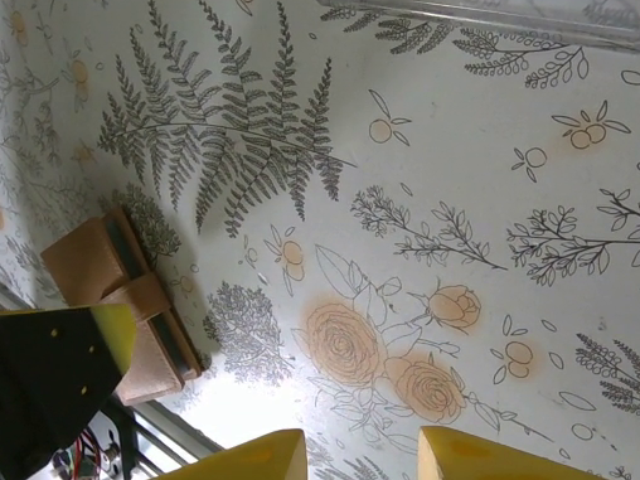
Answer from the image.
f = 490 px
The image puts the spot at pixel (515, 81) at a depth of 13.6cm.
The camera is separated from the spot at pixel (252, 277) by 22.9cm.
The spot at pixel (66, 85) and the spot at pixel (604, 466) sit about 30.5cm from each other.
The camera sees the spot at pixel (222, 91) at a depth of 20.7cm.
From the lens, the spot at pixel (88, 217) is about 30.4cm away.
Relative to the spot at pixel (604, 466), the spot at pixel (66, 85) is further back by 12.7cm.
